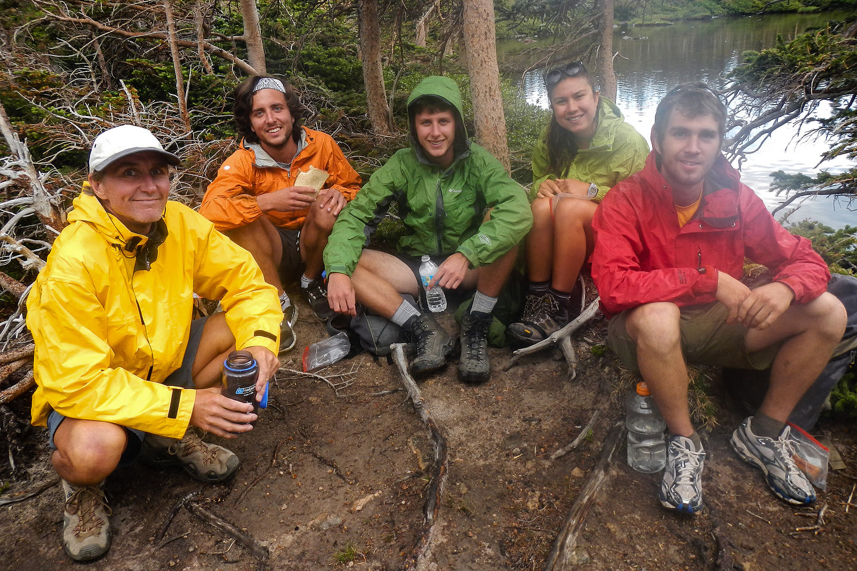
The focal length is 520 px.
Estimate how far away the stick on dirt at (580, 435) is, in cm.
293.2
